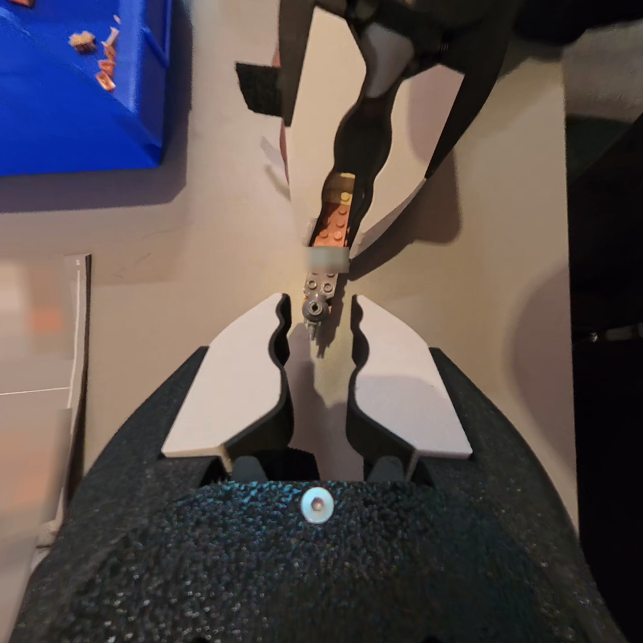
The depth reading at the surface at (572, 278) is 192 millimetres.
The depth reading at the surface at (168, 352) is 185 millimetres.
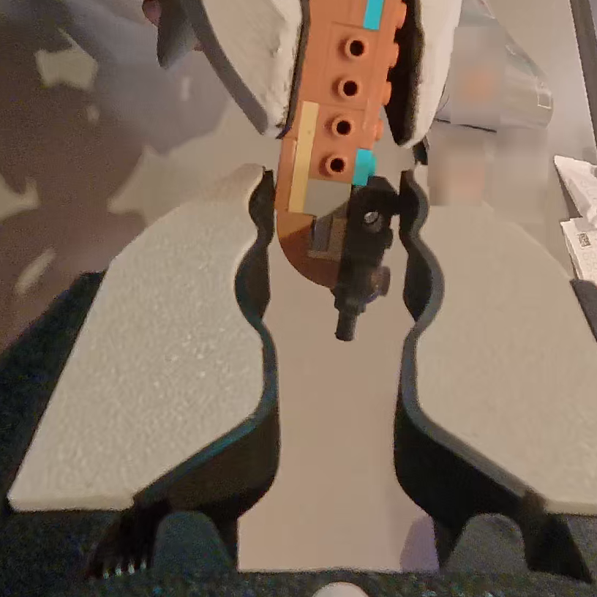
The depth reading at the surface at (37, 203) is 219 millimetres.
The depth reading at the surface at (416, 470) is 77 millimetres.
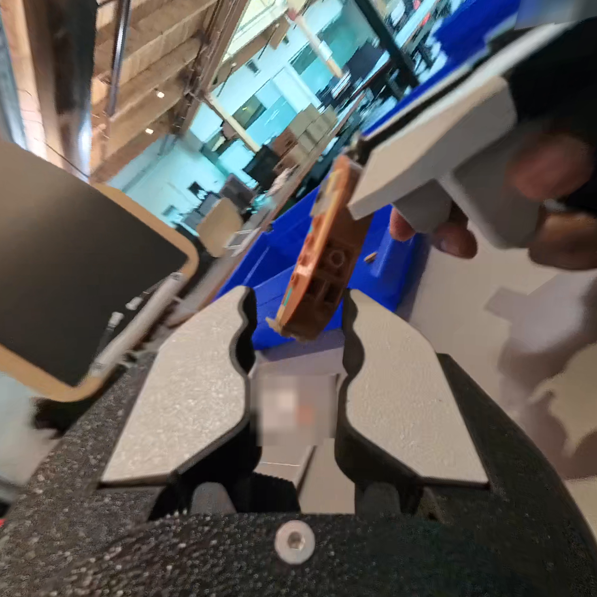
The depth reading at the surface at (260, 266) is 573 millimetres.
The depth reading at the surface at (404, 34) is 3581 millimetres.
